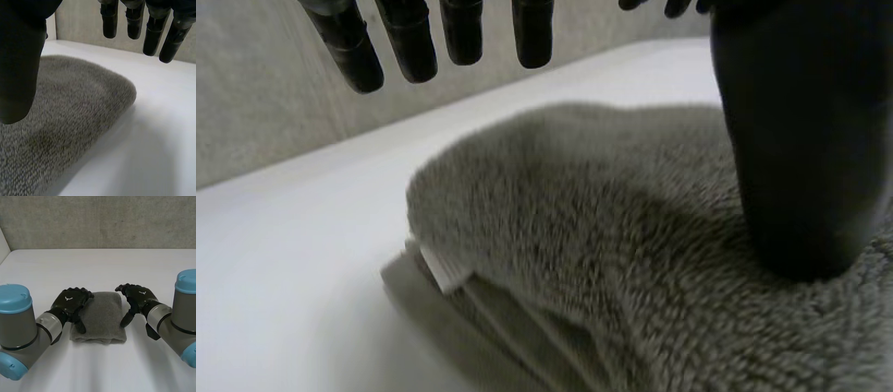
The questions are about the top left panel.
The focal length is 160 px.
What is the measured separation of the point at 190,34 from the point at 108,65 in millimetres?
318

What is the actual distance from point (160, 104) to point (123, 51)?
442 millimetres

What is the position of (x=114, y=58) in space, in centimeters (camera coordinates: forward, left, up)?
(59.7, -6.2, 14.8)

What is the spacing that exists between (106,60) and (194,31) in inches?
12.80

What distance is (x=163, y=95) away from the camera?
35.6 cm

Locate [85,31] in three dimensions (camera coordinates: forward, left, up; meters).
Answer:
(0.804, 0.064, 0.331)

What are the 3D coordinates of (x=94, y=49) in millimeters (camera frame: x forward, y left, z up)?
(696, 16, 208)

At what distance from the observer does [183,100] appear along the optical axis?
13.40 inches

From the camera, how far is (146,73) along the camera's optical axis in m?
0.472

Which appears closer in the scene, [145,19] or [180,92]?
[180,92]

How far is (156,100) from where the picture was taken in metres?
0.334

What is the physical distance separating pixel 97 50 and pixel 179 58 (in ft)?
1.085

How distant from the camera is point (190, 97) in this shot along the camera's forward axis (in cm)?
35.7

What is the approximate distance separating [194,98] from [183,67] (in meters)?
0.218

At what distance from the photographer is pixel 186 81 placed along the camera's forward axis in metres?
0.431

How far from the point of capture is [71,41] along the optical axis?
0.873 meters

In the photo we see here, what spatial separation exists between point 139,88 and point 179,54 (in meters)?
0.334

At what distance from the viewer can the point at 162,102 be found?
332 mm

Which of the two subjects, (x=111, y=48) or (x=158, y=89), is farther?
(x=111, y=48)

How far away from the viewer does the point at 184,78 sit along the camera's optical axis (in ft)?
1.467

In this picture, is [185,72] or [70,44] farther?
[70,44]
